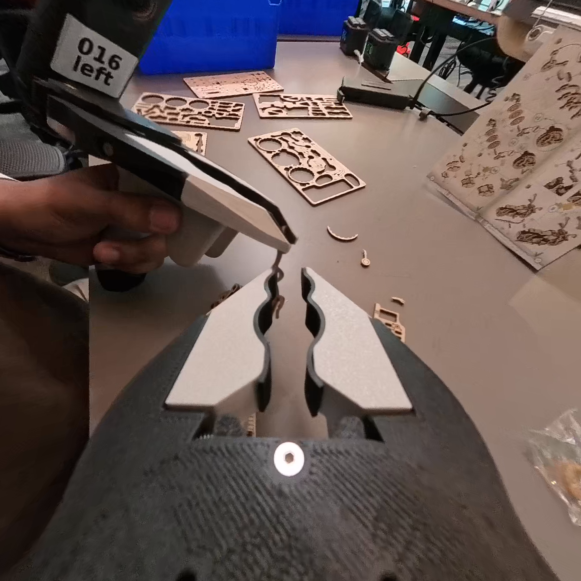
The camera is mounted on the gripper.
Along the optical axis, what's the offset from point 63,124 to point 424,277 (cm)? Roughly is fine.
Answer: about 13cm
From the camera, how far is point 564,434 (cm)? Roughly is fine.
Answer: about 18cm
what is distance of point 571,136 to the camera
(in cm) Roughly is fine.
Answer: about 24cm
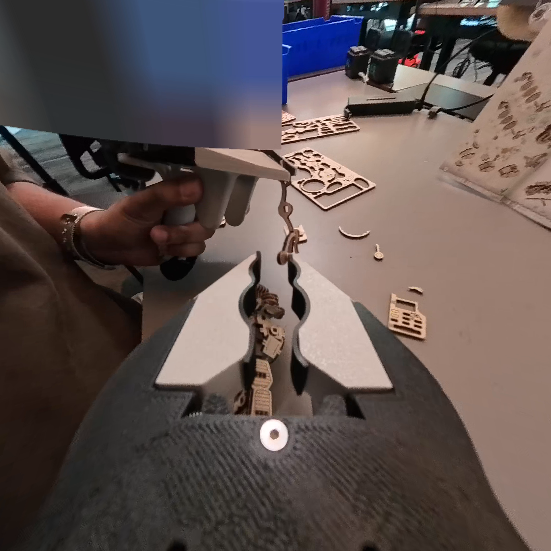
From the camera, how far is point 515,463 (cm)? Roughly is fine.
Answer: about 14cm
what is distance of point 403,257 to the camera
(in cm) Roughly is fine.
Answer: about 24cm
